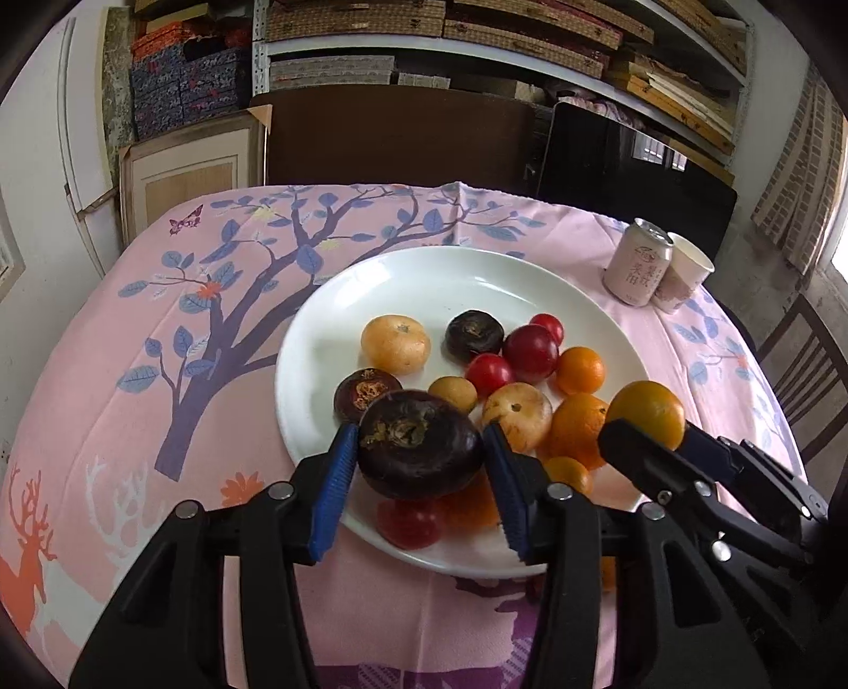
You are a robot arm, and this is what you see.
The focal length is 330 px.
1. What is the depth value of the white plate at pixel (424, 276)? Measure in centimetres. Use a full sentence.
Seen from the camera, the white plate at pixel (424, 276) lies at a depth of 27.2cm.
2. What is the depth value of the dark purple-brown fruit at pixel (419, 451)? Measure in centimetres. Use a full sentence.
Seen from the camera, the dark purple-brown fruit at pixel (419, 451) lies at a depth of 10.6cm.
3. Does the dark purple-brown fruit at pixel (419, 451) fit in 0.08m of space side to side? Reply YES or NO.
YES.
